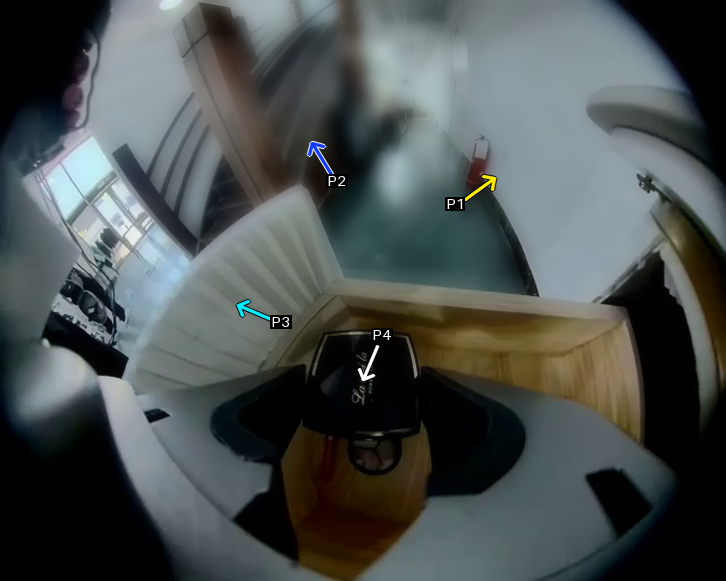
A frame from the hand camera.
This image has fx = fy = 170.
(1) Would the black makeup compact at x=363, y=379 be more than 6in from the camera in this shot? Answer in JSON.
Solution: {"answer": false}
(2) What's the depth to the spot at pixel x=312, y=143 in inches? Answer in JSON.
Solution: {"answer_in": 39.7}
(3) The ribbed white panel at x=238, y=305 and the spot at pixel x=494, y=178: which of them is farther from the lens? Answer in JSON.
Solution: {"answer": "spot at pixel x=494, y=178"}
